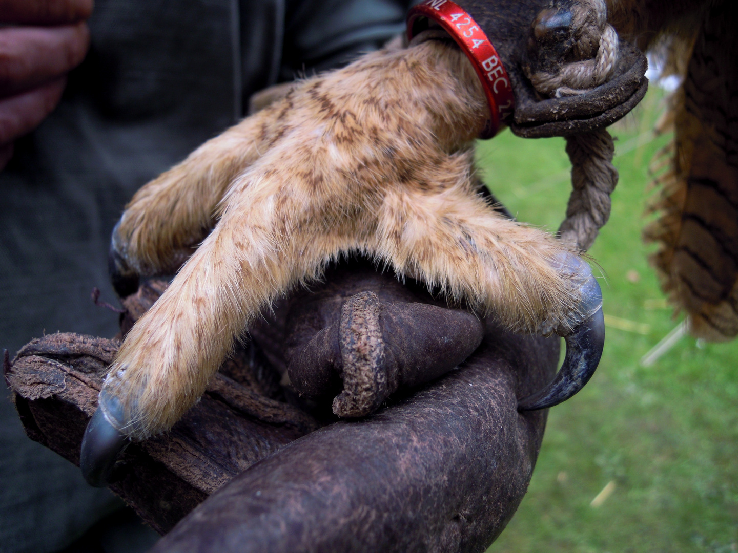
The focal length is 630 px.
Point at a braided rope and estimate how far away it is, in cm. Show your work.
Pixel: (588, 187)
Edge pixels: (581, 250), (595, 130)
Apparent size = sqrt((595 - 581)^2 + (250 - 130)^2) = 121 px
Physical size ≈ 3.2 cm
Distance from the camera = focal length * physical size / apparent size = 630 * 3.2 / 121 = 16.7 cm
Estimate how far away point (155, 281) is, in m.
0.186
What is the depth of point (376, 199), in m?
0.159
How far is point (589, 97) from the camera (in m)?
0.150
